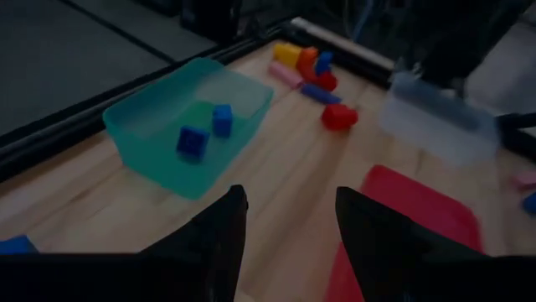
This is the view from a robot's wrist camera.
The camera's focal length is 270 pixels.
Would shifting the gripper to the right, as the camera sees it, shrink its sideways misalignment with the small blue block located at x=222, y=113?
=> No
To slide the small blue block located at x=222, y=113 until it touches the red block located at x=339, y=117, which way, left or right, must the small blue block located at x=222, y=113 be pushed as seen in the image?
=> Right
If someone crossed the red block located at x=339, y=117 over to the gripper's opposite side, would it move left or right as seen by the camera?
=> Left
